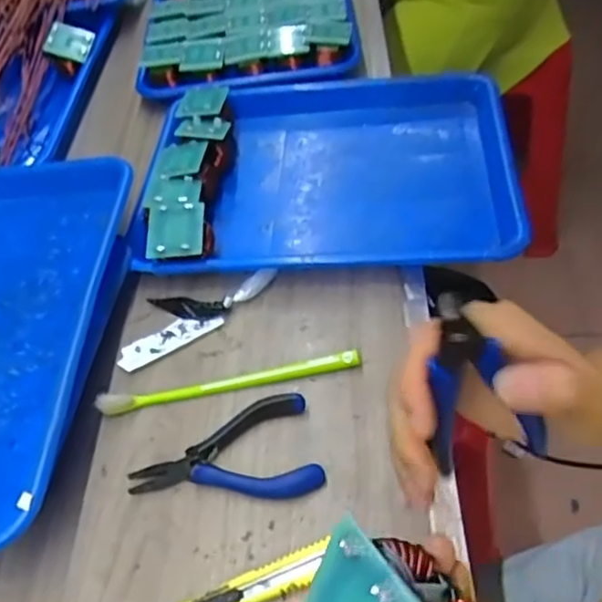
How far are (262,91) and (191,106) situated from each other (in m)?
0.091

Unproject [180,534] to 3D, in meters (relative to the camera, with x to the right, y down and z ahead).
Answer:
(-0.076, 0.147, 0.399)

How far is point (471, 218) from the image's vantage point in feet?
1.752

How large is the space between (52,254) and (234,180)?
0.604ft

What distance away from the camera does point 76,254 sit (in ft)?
1.699

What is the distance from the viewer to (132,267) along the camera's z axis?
51.8 centimetres

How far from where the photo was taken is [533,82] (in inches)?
47.01

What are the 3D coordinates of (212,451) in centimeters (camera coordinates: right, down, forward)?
(-5.9, 10.1, 42.3)

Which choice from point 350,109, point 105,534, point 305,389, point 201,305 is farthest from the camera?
point 350,109

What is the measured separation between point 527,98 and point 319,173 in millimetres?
824

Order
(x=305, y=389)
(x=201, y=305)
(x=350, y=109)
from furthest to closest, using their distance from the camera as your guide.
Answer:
(x=350, y=109) > (x=201, y=305) > (x=305, y=389)

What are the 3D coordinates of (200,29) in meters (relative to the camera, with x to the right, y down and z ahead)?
(-0.123, -0.332, 0.758)

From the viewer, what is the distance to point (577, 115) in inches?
56.32

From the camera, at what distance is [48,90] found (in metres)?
0.771

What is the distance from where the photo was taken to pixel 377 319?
475 mm

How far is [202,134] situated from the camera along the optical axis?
1.914ft

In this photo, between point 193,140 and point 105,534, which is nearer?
point 105,534

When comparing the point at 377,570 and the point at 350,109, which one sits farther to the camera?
the point at 350,109

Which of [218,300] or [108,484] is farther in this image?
[218,300]

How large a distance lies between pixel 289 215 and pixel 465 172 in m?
0.173

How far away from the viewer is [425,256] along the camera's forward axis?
1.565 ft

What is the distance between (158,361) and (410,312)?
7.85 inches

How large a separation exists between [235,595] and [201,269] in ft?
0.805
